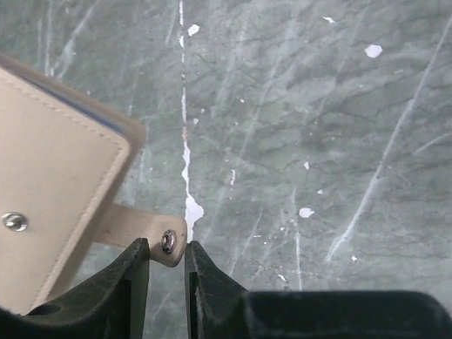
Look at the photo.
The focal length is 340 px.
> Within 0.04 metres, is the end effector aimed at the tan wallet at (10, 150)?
No
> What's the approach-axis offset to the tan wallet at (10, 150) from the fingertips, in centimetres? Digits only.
1.0
